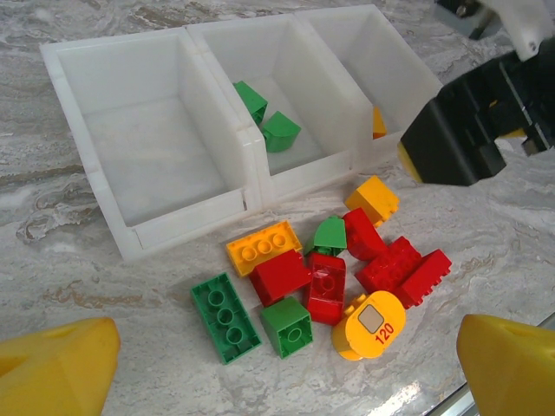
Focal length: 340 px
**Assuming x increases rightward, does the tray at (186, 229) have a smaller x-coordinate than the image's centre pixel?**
yes

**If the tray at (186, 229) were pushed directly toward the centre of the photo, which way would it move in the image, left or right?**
right

